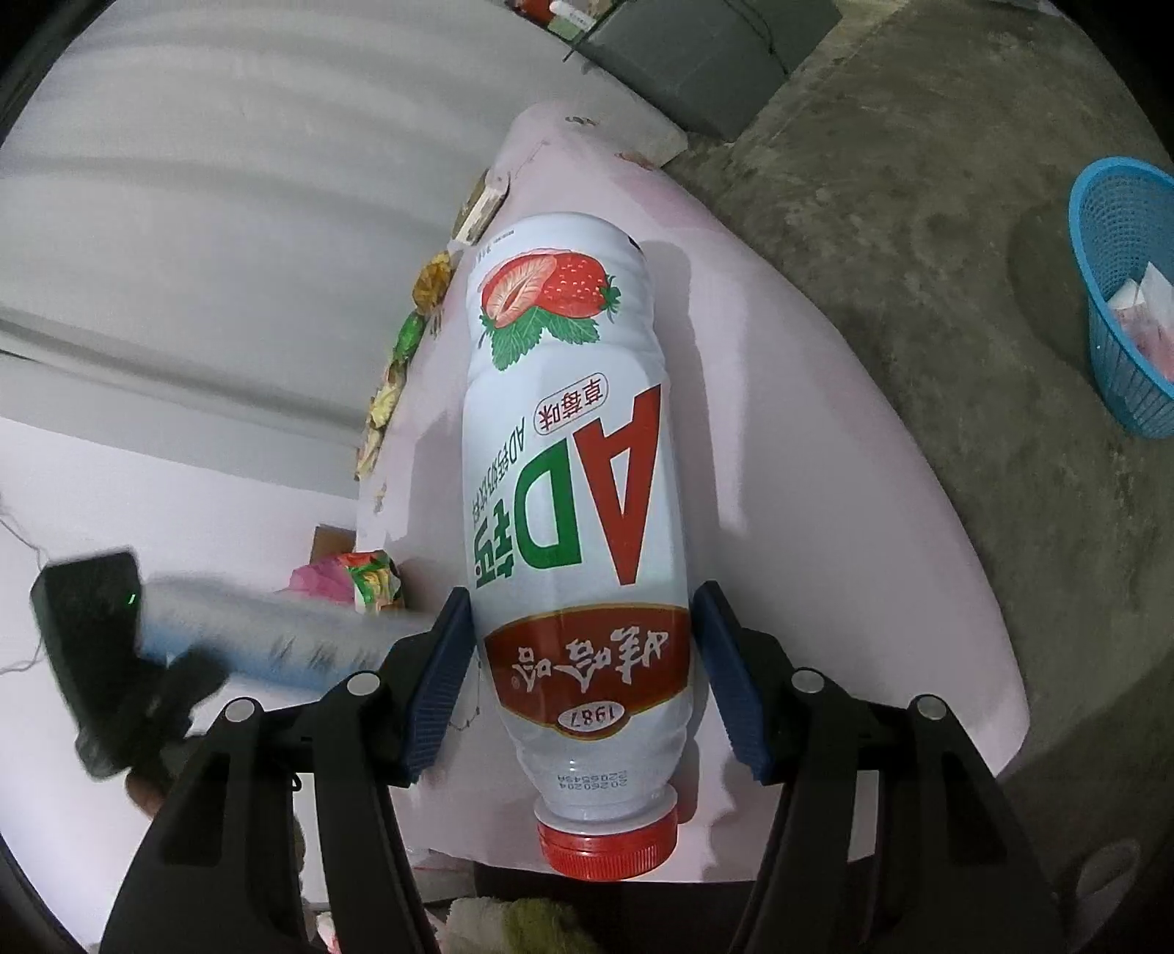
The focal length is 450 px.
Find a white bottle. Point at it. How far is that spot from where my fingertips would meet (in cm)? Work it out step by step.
Where the fingertips would meet: at (586, 608), depth ≈ 12.9 cm
White bottle: at (572, 511), depth ≈ 10.0 cm
Ahead = object depth − fingertip depth = 10.0 − 12.9 = -2.9 cm
Right of the fingertips ≈ -0.3 cm
Down from the fingertips ≈ -3.0 cm
Total distance = √(ahead² + right² + down²) = √((-2.9)² + (-0.3)² + (-3.0)²) = 4.2 cm
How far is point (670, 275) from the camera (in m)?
0.176
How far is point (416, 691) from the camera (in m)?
0.075
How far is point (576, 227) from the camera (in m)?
0.123
